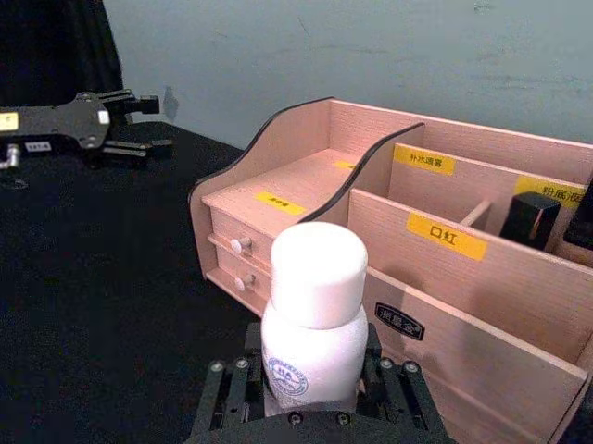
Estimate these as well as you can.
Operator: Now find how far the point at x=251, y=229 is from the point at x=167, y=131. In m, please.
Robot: 0.584 meters
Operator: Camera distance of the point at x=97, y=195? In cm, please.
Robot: 50.6 centimeters
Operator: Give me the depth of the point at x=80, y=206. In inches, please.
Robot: 18.8 inches
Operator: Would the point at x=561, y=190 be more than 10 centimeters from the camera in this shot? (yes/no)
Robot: Yes
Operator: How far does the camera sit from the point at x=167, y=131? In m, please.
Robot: 0.776 meters
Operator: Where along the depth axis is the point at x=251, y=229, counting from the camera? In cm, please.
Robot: 28.1 centimeters
